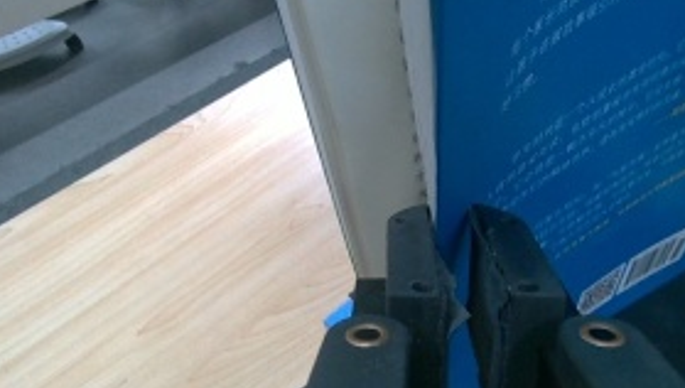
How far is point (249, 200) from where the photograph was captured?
0.437m

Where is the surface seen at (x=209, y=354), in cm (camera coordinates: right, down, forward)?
(-8.4, 10.3, 34.6)

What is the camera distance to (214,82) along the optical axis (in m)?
1.656

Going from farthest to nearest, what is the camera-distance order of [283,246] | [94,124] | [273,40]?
[273,40] → [94,124] → [283,246]

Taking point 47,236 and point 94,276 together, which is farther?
point 47,236

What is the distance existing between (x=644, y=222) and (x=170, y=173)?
0.385 m

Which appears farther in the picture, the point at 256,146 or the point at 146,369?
the point at 256,146

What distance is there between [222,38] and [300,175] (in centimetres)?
151.4

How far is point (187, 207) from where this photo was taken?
0.442 metres

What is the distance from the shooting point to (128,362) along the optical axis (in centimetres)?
35.3

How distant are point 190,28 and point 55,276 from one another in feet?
5.373

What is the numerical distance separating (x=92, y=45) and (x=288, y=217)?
177.0 cm

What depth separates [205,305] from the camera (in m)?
0.373

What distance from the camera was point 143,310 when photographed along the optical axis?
0.379 m

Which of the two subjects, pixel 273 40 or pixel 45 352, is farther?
pixel 273 40

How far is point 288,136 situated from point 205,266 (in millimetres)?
145

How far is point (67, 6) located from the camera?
1410 mm

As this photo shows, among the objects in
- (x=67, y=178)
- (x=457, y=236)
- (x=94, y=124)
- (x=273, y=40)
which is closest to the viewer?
(x=457, y=236)

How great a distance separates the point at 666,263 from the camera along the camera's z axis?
233 millimetres

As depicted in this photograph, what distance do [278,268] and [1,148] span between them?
59.65 inches

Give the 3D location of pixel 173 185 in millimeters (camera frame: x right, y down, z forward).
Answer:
(-140, -7, 464)

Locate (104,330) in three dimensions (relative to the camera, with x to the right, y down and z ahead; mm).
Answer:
(-160, 93, 374)

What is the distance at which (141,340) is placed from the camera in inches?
14.30
